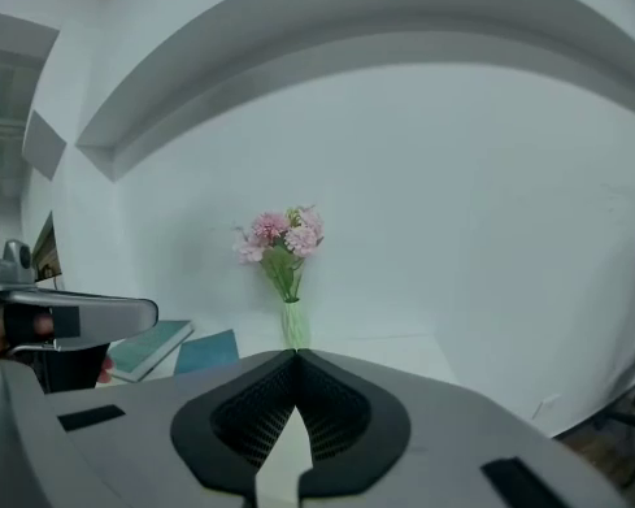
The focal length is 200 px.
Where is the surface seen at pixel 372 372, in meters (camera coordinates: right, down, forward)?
(0.024, 0.052, 0.078)

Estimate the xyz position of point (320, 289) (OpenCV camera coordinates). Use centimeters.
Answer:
(0.6, 7.4, 41.2)

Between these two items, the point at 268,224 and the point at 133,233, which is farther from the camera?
the point at 133,233

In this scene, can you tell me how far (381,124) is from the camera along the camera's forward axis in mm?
326

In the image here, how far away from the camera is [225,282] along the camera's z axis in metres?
0.465

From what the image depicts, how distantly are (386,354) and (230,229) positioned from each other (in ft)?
1.409

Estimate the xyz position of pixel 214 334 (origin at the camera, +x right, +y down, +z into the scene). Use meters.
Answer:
(-0.281, 0.225, 0.481)

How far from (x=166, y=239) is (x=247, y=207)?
301mm

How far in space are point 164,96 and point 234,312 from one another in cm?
64.4

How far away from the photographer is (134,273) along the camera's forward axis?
0.555 m

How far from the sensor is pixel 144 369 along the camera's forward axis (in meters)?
0.310

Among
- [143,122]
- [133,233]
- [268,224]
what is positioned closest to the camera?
[268,224]

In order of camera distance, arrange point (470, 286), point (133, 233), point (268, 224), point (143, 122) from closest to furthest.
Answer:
point (268, 224) → point (470, 286) → point (143, 122) → point (133, 233)

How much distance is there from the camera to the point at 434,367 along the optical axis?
11.44 inches

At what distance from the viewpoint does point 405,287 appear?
1.235 feet

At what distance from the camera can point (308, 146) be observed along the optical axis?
36.1 centimetres

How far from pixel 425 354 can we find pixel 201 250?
0.558 meters

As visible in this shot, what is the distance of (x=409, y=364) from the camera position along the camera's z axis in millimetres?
313

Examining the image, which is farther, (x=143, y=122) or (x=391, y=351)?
(x=143, y=122)

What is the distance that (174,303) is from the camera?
0.526 meters

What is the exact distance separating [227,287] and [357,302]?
318 millimetres

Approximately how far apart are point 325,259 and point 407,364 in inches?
9.89

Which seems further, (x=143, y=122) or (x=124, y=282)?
(x=124, y=282)
